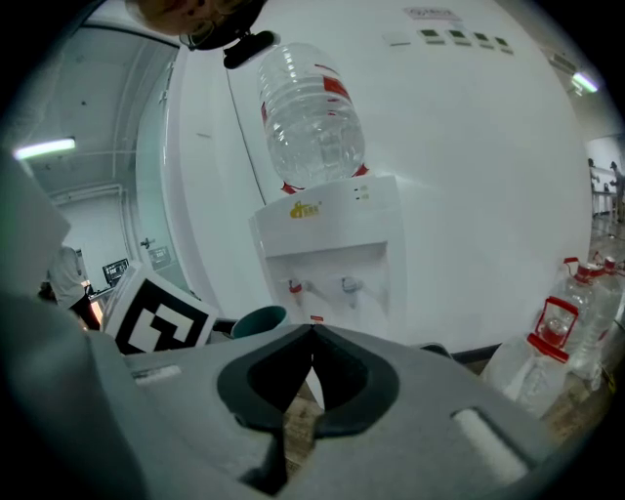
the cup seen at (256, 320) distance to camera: 8.3 inches
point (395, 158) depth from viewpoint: 15.5 inches
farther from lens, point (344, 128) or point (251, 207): point (251, 207)
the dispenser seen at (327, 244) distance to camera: 9.7 inches
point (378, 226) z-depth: 8.2 inches
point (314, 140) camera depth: 10.4 inches
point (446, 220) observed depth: 14.8 inches
